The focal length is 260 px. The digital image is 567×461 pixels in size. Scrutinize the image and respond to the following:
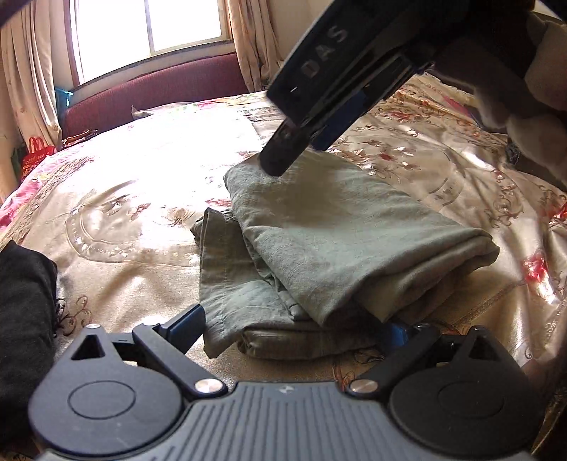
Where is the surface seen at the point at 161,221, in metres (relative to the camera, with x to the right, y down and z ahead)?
(-0.150, -0.031, 0.293)

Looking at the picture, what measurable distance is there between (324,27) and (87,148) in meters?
1.136

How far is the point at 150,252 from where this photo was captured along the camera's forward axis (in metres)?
0.251

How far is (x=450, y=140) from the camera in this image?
1.728 ft

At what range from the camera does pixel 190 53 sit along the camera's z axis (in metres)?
1.679

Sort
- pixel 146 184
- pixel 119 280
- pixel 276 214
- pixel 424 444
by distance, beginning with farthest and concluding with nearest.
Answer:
pixel 146 184
pixel 119 280
pixel 276 214
pixel 424 444

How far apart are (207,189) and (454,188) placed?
1.179ft

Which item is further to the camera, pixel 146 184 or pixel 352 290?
pixel 146 184

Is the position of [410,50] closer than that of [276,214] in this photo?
Yes

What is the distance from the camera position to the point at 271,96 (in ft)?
0.296

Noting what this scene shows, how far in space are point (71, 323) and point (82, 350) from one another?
0.196 meters

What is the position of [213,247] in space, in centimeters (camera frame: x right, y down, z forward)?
(-5.5, 0.0, 19.6)

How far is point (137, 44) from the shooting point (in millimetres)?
1507

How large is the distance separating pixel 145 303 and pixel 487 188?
0.487 m

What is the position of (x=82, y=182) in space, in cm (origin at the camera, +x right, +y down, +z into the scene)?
(-42.7, -13.7, 42.4)

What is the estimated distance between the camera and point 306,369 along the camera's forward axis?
0.145 metres

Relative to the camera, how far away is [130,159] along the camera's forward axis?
1.705ft

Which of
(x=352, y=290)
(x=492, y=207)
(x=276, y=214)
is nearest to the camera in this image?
(x=352, y=290)

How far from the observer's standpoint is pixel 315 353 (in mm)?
144

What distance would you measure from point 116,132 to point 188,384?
3.971ft

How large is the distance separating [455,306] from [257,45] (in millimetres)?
2363

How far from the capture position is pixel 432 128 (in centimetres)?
60.1
